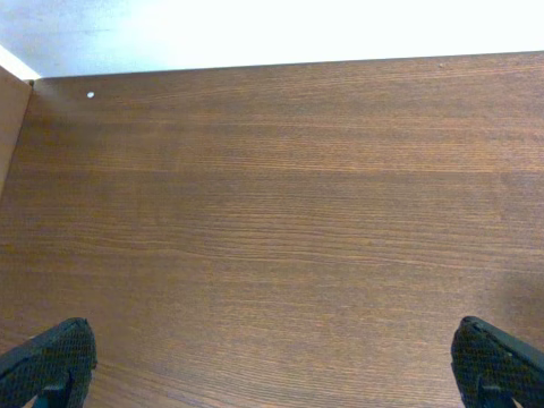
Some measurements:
Please tell me the depth of the surface at [485, 189] as seen from the camera. (Unit: centimetres) Use a full sentence. Answer: The distance between the camera and the surface at [485, 189] comes out to 38.5 cm.
Depth of the surface at [32, 351] from the viewer (centimetres)? Use a full sentence. Answer: From the viewpoint of this photo, the surface at [32, 351] is 7.4 cm away.
Estimate depth: the surface at [323, 313]. (Unit: centimetres) Use a full sentence. Answer: The estimated depth of the surface at [323, 313] from the camera is 38.1 cm.
Give me the range from the camera to the surface at [385, 76]. (Unit: centimetres) Use a full sentence. Answer: From where the picture was taken, the surface at [385, 76] is about 44.6 cm away.
how far between the surface at [477, 170] and the surface at [317, 120]
(Unit: centimetres) Use a full sentence. Answer: A straight line from the surface at [477, 170] to the surface at [317, 120] would be 18.7 cm long.
What's the range from the camera to the surface at [317, 120] (centimetres)? Use a full sentence. Answer: Along the camera's viewing axis, the surface at [317, 120] is 44.7 cm out.
Need depth of the surface at [477, 170] from the camera. (Unit: centimetres) Use a full sentence. Answer: The surface at [477, 170] sits 39.2 cm from the camera.
